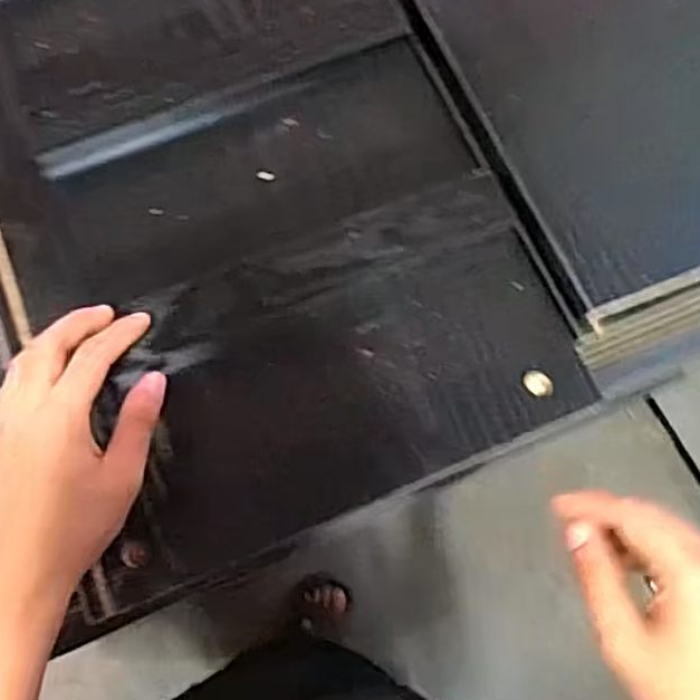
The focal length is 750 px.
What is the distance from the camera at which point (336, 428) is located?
1.677 feet

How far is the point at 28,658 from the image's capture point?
1.215 feet

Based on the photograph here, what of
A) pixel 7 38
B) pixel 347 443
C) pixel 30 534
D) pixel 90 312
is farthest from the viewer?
pixel 7 38

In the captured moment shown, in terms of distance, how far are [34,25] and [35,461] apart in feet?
1.249

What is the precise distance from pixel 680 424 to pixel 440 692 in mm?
616

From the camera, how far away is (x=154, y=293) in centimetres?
50.3

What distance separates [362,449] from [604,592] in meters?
0.167

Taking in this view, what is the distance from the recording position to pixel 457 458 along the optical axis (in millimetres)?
509

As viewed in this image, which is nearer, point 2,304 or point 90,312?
point 90,312

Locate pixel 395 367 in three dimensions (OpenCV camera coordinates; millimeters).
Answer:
(28, 11, 522)

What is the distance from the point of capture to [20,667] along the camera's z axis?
367 mm

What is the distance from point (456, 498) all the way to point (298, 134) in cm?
98.7

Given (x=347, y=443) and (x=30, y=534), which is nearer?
(x=30, y=534)

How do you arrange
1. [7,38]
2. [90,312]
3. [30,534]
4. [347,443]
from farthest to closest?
[7,38]
[347,443]
[90,312]
[30,534]

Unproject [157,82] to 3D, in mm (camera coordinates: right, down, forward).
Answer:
(-151, -207, 559)

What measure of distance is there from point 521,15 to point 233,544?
444 mm

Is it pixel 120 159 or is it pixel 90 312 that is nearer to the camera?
pixel 90 312

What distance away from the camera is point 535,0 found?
0.584m

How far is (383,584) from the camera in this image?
137.6 cm

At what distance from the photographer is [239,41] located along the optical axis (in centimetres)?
58.5

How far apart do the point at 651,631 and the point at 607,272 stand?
0.228m

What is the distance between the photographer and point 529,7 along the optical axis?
1.909 feet

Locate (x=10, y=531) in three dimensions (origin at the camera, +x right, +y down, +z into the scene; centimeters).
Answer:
(-17.5, 9.3, 37.4)
